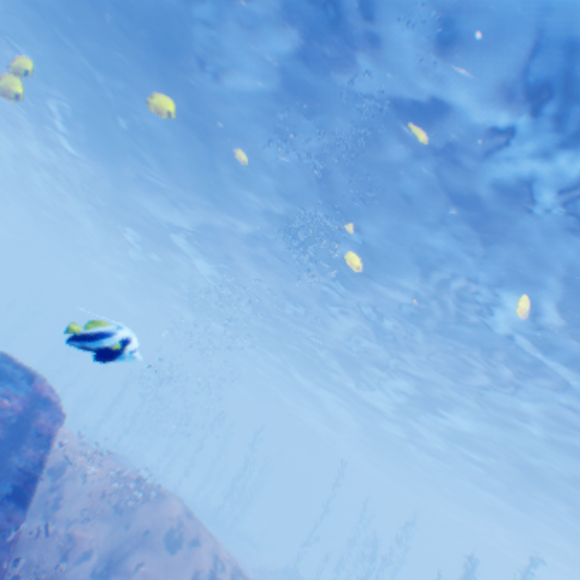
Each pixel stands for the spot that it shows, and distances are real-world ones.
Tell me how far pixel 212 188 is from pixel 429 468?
36293mm

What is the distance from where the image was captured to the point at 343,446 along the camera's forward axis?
68614mm

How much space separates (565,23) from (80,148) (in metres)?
24.8

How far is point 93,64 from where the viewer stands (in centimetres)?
1912

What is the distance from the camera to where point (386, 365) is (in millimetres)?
29930

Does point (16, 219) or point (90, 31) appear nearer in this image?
point (90, 31)

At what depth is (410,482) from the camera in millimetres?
62546

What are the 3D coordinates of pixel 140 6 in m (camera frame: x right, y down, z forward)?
(-4.02, -7.71, 14.63)

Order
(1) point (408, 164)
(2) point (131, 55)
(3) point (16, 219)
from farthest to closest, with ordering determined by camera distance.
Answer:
(3) point (16, 219), (2) point (131, 55), (1) point (408, 164)

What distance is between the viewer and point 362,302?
78.5ft

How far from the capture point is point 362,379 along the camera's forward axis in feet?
116

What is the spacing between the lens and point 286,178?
18225 mm

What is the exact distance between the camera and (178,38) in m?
14.9

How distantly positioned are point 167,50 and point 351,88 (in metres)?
6.27

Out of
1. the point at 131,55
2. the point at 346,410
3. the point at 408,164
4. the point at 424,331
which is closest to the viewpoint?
the point at 408,164

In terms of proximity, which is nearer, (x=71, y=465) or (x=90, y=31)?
(x=71, y=465)

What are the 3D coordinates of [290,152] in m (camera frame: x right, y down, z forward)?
(0.03, -4.27, 16.68)

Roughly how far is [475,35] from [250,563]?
34433mm

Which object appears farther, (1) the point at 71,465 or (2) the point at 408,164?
(2) the point at 408,164

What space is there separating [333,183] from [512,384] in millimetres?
11903

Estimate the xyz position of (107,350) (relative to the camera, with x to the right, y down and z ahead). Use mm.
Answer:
(-1597, 512, 4983)

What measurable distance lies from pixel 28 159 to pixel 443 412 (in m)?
30.0

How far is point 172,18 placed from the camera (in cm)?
1425
